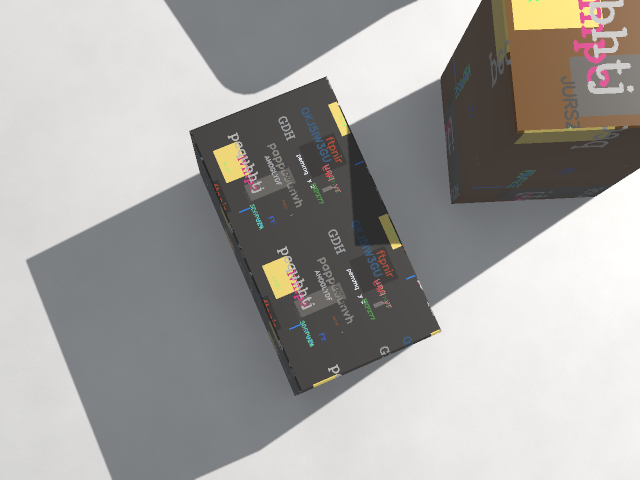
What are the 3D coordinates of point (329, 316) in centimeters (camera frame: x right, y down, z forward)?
(0.4, 3.2, 42.2)

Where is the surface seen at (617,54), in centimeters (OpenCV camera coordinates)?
(11.6, -7.3, 39.0)

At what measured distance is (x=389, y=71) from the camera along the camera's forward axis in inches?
20.60

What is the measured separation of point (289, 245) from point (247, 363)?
92mm

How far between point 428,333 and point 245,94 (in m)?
0.171

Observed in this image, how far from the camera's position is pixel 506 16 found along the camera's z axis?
0.390 meters

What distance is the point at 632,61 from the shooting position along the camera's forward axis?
39.0 cm

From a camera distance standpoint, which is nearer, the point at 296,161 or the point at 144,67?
the point at 296,161

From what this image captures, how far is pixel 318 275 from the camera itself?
16.71 inches

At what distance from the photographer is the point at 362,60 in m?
0.523

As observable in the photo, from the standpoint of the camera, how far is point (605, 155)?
16.86 inches

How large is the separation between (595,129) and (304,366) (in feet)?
0.497

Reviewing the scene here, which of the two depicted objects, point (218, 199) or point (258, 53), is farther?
point (258, 53)

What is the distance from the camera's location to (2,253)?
0.495 m

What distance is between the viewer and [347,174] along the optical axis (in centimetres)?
43.3

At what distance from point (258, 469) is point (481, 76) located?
8.45 inches

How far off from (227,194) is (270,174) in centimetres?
2.0

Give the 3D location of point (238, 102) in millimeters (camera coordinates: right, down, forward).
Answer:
(-42, -71, 516)

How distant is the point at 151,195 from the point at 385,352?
0.516ft

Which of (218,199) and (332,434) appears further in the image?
(332,434)

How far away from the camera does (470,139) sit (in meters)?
0.460
